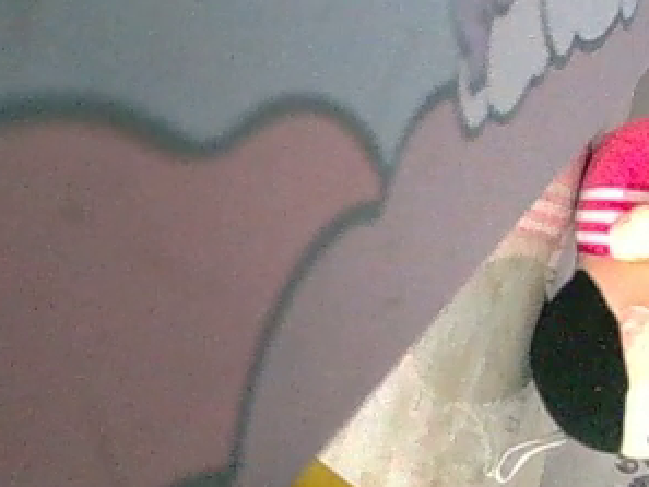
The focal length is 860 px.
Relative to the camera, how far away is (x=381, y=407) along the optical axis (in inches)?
11.22

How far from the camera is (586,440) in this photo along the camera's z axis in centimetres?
46.2

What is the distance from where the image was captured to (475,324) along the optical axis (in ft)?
1.210

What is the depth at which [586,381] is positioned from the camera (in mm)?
446

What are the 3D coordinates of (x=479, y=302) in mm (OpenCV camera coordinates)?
(62, 24, 368)

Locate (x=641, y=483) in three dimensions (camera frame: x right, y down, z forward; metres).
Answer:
(0.223, 0.170, 0.666)

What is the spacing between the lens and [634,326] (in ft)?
1.426

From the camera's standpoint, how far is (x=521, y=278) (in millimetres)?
425

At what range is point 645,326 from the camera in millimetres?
434

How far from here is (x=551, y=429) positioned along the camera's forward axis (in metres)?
0.546

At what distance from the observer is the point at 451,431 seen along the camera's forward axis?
1.227ft
